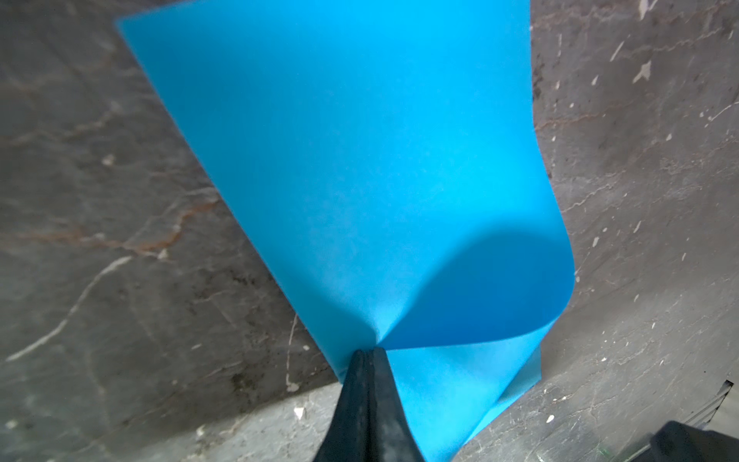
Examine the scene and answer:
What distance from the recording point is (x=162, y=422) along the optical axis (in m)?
0.07

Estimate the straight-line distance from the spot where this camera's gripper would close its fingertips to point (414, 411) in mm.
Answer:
32

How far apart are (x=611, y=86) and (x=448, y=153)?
3.14 inches

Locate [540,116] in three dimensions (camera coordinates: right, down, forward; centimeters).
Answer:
(6.2, -3.5, 9.3)

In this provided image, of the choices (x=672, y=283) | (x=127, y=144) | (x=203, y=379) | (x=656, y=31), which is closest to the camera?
(x=127, y=144)

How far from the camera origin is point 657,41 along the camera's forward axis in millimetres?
104

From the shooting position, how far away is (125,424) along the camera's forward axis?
71 millimetres

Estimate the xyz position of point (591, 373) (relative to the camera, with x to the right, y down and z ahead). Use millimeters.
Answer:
(158, 103, 184)

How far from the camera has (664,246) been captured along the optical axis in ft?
0.54

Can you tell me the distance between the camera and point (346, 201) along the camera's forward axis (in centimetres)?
7.4

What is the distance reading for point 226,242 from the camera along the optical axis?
6.6 centimetres

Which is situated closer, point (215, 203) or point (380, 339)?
point (215, 203)

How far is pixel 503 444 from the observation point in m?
0.17

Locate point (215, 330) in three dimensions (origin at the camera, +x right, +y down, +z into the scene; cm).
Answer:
(-4.3, 2.9, 7.2)

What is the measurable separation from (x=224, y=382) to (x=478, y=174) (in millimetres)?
102

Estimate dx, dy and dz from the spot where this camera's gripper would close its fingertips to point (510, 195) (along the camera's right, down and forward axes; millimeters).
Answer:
(53, -59, 2)

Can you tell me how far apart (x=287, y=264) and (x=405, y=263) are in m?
0.04

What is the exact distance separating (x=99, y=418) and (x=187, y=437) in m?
0.02

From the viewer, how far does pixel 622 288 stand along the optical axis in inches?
6.33

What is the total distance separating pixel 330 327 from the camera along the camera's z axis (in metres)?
0.08

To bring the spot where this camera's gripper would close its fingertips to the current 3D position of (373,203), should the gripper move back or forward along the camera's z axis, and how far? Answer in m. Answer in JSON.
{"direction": "back", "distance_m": 0.017}

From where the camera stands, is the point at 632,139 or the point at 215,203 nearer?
the point at 215,203

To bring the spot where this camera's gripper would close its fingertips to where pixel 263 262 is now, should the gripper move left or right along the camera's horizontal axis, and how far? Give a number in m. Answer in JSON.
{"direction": "left", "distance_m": 0.029}

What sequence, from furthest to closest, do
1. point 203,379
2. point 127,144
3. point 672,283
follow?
1. point 672,283
2. point 203,379
3. point 127,144

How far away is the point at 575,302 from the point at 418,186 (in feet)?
0.43

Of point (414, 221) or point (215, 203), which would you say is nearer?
point (215, 203)
